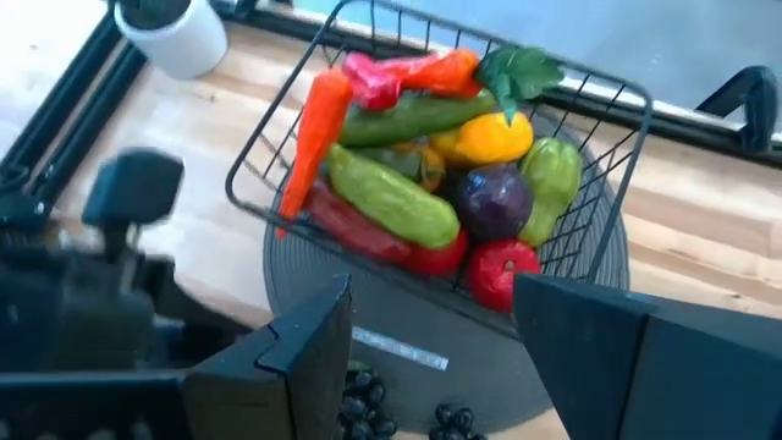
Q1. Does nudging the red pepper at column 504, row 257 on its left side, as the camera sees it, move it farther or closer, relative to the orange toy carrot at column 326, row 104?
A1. farther

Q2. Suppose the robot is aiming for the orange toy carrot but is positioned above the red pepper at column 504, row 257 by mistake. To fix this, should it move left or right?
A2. left

